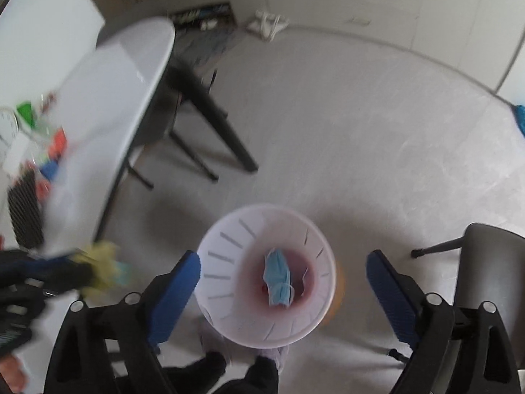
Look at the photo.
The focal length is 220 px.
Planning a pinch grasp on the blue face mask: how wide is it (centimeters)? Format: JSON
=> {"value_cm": 7}
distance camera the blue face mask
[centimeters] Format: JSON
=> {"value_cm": 52}
